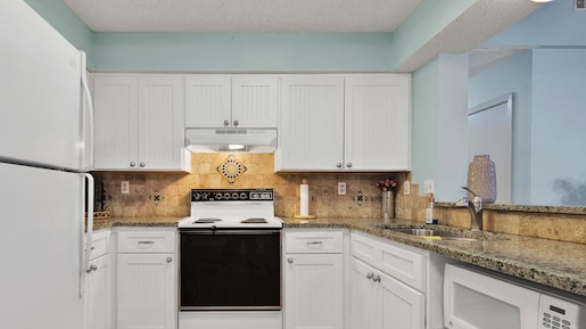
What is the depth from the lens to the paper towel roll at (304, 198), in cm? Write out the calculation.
Edges: (304, 183), (304, 217)
Physical size across the line of sight ~ 30.5 cm
Size in pixels = 217 - 183 = 34 px
Focal length ~ 330 px
Distance = focal length * physical size / size in pixels = 330 * 30.5 / 34 = 296.0 cm
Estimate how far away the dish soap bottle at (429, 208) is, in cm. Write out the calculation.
Edges: (429, 193), (429, 224)
Physical size across the line of sight ~ 21.6 cm
Size in pixels = 224 - 193 = 31 px
Distance = focal length * physical size / size in pixels = 330 * 21.6 / 31 = 229.9 cm
